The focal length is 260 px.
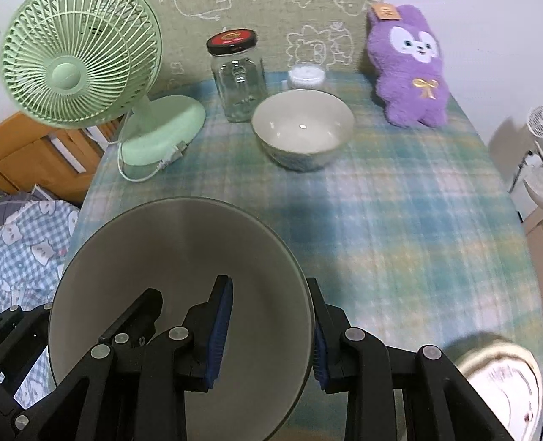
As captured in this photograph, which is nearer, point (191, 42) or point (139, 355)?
point (139, 355)

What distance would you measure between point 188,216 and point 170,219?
1.1 cm

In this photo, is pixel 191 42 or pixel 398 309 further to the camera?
pixel 191 42

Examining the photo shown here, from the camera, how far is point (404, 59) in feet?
0.986

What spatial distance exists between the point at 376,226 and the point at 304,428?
0.235m

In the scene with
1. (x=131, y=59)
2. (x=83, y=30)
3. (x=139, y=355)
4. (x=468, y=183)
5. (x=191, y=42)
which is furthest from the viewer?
(x=191, y=42)

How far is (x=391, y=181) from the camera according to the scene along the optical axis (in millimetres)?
318

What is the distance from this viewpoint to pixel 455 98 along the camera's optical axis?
1.474 feet

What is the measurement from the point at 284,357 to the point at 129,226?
0.099 meters

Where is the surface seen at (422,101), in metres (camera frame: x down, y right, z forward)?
(-0.181, 0.233, 0.321)

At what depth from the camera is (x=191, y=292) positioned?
5.72 inches

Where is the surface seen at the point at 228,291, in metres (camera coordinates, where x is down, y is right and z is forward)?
(0.031, -0.019, 0.109)

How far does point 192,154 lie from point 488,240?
1.462 ft

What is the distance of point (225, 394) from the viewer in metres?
0.110

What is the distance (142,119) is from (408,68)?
17.01 inches

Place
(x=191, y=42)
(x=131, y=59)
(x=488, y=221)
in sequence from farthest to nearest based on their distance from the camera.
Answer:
(x=191, y=42), (x=488, y=221), (x=131, y=59)

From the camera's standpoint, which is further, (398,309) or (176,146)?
(176,146)

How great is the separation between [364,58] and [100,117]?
46.0 cm

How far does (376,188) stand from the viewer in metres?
0.314

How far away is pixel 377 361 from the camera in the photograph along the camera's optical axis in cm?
6.3

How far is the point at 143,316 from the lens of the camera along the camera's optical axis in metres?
0.111

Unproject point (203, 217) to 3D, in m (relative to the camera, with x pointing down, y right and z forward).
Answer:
(-0.002, -0.033, 0.124)

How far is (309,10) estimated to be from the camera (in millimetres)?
330
